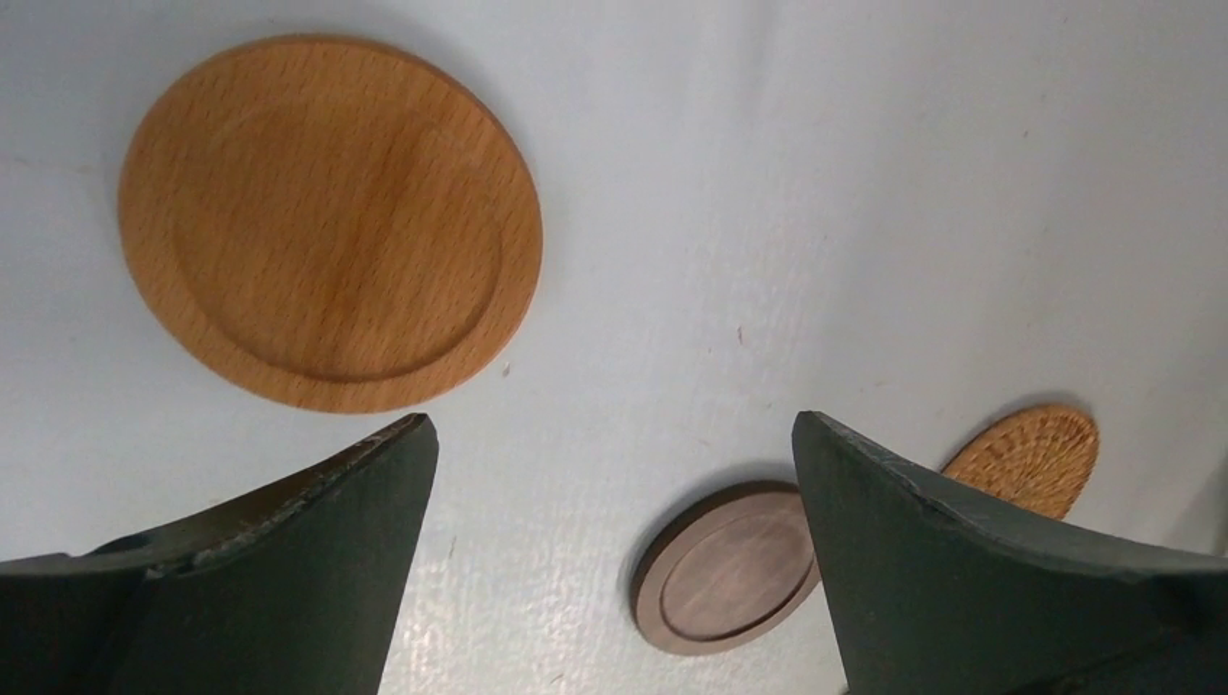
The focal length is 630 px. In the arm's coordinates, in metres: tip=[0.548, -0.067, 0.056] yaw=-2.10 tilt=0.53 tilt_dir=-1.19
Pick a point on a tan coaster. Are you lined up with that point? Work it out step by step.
Tan coaster: pixel (330, 216)
Spot straight below the gripper: (565, 353)
Gap right in the image ≈ -0.054 m
Gap up in the image ≈ 0.047 m
Image right, in the arm's axes = (cos(yaw), sin(yaw)) = (cos(-2.10), sin(-2.10)) = (-0.505, -0.863)
Image up, in the arm's axes = (-sin(yaw), cos(yaw)) = (0.863, -0.505)
Move = gap right × image right + gap up × image up = -0.054 × (-0.505, -0.863) + 0.047 × (0.863, -0.505) = (0.068, 0.023) m
Target = tip + move = (0.548, -0.067) + (0.068, 0.023) = (0.616, -0.044) m
Length of the move = √(0.068² + 0.023²) = 0.072 m
Lined up (within 0.02 m)? 0.072 ≥ 0.02, so no
